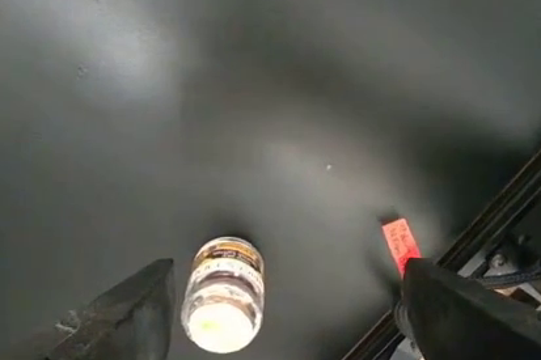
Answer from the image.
Q: What would the tan-pink-lidded jar measure tip to tip?
A: approximately 6.3 centimeters
Q: Could a parallel gripper set to 2 centimeters close around the tan-pink-lidded jar?
A: no
